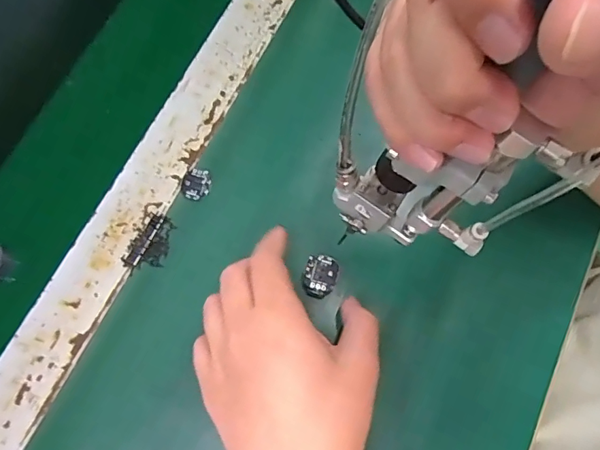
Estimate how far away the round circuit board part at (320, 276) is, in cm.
33.5
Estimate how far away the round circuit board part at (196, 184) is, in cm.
36.0
